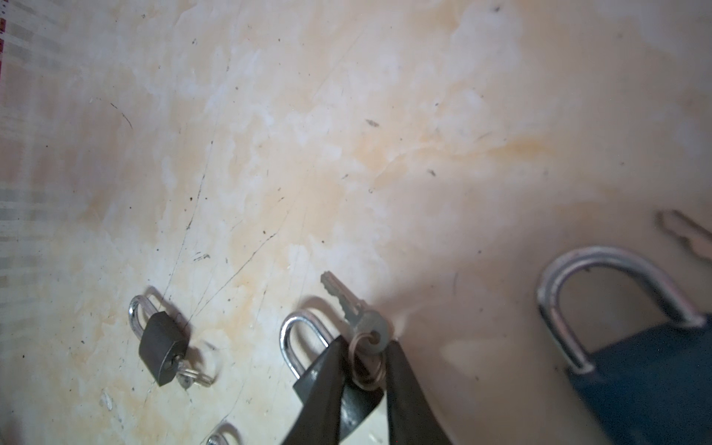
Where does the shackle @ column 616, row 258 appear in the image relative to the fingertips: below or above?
Above.
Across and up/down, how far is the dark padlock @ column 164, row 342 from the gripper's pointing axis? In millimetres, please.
Left: 117mm / down: 43mm.
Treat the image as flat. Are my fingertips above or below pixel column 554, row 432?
Above.
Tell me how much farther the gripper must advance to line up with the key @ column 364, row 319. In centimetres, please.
1.1cm.
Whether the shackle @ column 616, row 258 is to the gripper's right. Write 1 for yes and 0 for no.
1
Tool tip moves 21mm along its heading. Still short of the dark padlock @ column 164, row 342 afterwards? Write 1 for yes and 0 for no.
1
